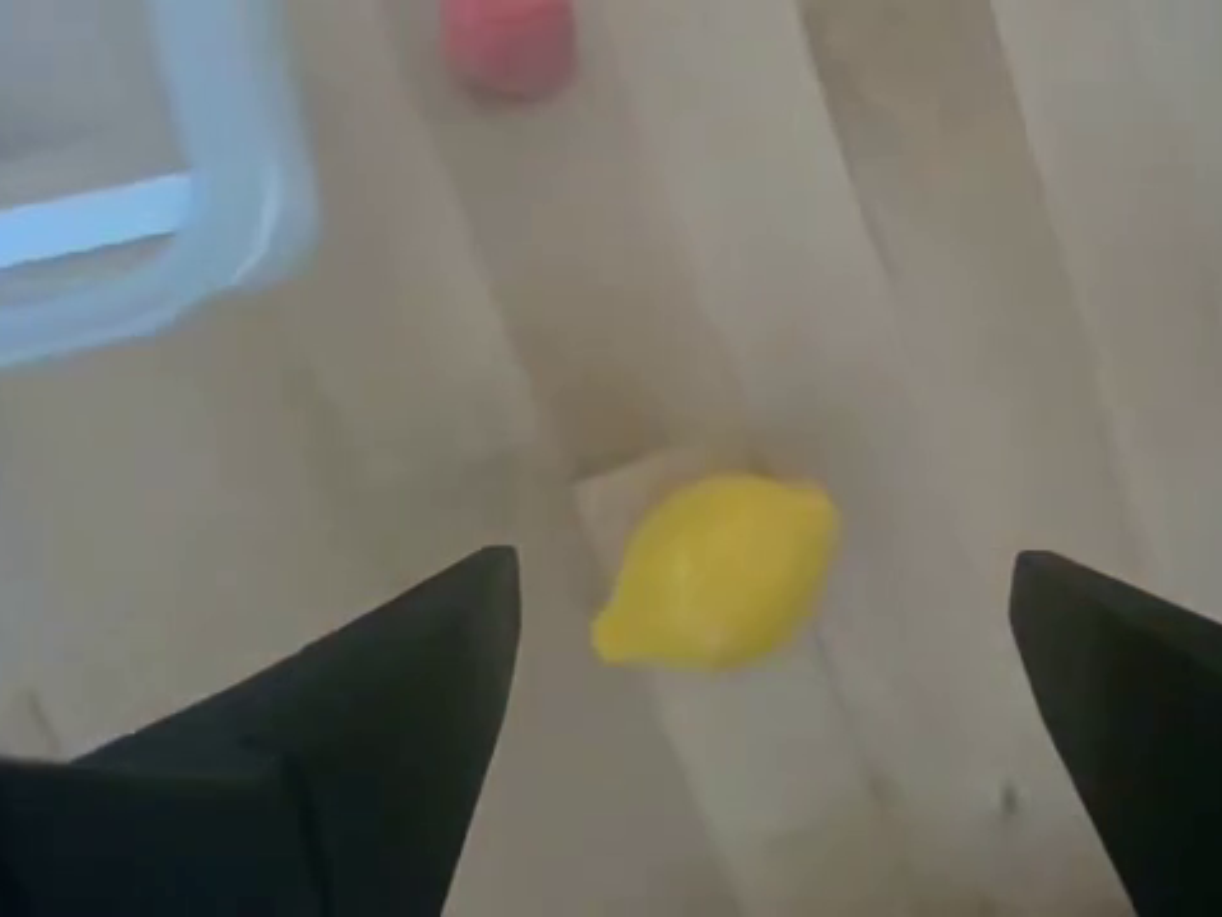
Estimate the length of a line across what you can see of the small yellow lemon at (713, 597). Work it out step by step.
Real size ~ 4.2 cm
Edge pixels: (707, 668), (724, 475)
Size in pixels = sqrt((724 - 707)**2 + (668 - 475)**2) = 194 px
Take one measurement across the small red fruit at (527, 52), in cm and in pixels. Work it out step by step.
Real size ~ 3.0 cm
Edge pixels: (444, 52), (576, 52)
Size in pixels = 576 - 444 = 132 px
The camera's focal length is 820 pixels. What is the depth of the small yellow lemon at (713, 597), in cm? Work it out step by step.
Depth = focal length * real size / size in pixels = 820 * 4.2 / 194 = 17.8 cm
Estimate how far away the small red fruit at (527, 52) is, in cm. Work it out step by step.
Depth = focal length * real size / size in pixels = 820 * 3.0 / 132 = 18.6 cm
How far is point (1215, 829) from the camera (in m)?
0.07
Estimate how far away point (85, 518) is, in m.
0.19
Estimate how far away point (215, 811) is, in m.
0.05
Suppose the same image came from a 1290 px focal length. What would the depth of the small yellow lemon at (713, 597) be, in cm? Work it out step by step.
Depth = focal length * real size / size in pixels = 1290 * 4.2 / 194 = 27.9 cm
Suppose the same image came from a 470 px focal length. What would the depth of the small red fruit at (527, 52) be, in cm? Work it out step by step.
Depth = focal length * real size / size in pixels = 470 * 3.0 / 132 = 10.7 cm
